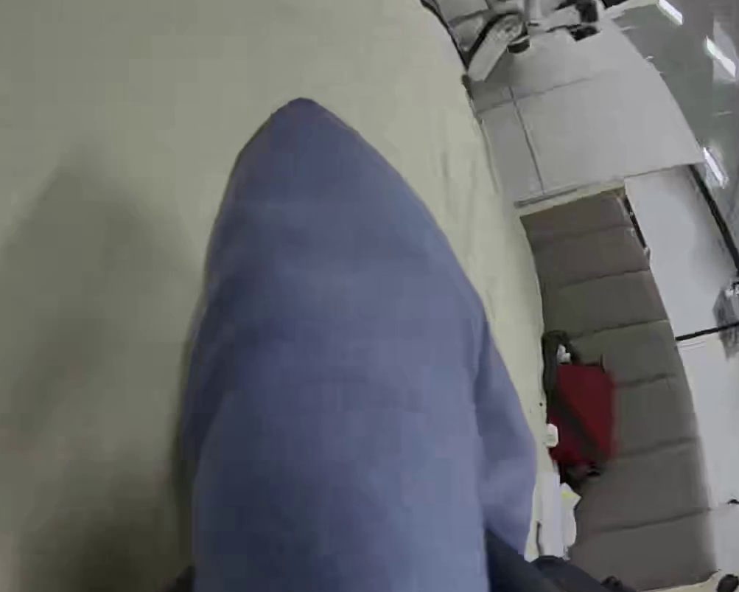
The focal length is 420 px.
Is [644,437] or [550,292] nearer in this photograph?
[644,437]

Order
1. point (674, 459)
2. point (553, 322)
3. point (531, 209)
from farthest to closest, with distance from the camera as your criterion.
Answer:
point (531, 209) → point (553, 322) → point (674, 459)

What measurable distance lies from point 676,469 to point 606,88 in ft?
9.86

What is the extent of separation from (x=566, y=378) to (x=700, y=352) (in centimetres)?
617.5

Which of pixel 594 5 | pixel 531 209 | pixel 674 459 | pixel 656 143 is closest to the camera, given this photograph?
pixel 674 459

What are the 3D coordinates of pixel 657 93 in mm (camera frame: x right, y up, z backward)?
(2139, 1538, -2426)

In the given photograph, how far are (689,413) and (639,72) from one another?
3.04 meters

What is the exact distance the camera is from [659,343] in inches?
33.98

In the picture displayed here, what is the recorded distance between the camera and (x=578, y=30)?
1919 mm

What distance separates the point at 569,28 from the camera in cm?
193.6

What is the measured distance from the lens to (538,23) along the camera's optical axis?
6.135 feet

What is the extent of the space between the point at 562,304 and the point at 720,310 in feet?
20.84

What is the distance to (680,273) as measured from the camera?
5469 mm

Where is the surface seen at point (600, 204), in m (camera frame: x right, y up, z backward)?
(0.717, 0.293, -1.166)

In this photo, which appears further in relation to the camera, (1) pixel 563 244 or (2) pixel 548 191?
(2) pixel 548 191

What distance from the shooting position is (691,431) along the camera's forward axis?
2.390 feet

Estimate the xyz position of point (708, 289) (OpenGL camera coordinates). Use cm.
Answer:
(534.6, 18.6, -522.2)

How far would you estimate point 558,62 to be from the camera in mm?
2943

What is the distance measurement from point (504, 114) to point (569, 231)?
2.28 metres

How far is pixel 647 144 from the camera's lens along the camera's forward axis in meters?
2.38

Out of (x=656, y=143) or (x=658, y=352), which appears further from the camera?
(x=656, y=143)

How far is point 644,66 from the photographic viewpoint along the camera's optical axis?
2544 mm

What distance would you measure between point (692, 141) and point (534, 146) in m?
1.18
